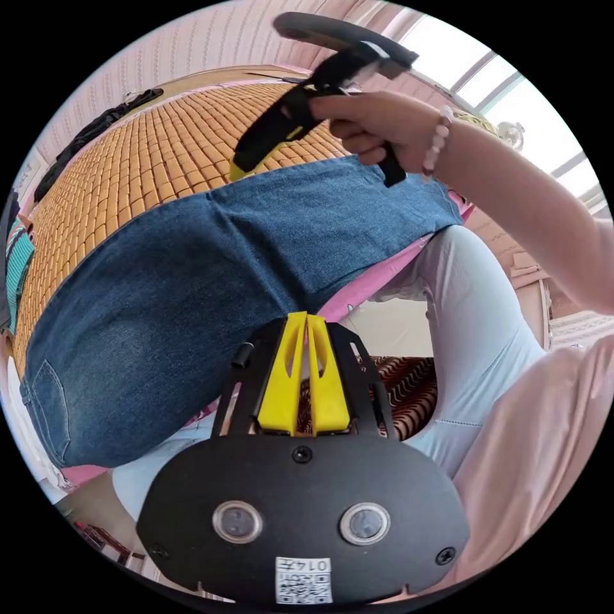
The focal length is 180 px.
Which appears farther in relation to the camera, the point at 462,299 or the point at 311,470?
the point at 462,299

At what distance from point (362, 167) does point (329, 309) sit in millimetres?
305

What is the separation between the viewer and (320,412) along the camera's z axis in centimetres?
6.5

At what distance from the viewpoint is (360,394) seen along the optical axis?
71 millimetres

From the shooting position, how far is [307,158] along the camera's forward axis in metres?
0.297

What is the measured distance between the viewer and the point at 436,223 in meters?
0.353

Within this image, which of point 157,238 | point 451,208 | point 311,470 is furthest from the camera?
point 451,208

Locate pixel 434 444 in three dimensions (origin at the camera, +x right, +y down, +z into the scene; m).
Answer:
(0.175, 0.182, 0.172)

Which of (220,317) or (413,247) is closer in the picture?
(220,317)

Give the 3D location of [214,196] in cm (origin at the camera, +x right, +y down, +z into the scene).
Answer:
(-12.8, -16.0, 19.6)

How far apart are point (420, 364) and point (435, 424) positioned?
223mm

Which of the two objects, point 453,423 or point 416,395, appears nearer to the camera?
point 453,423

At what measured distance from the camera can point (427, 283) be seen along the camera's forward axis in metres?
0.393

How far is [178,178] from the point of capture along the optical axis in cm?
21.4

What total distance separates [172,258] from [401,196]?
1.503ft

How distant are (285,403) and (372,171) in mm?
432

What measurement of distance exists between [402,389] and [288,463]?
1.289ft

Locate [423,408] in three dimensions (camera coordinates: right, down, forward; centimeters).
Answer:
(21.7, 17.9, 27.2)

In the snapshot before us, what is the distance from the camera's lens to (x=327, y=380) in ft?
0.256

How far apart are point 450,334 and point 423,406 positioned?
145 mm

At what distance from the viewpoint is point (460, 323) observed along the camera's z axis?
256 mm

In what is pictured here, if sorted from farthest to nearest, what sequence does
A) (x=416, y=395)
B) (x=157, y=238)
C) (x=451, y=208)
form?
(x=451, y=208)
(x=416, y=395)
(x=157, y=238)

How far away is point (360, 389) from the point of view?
73 mm
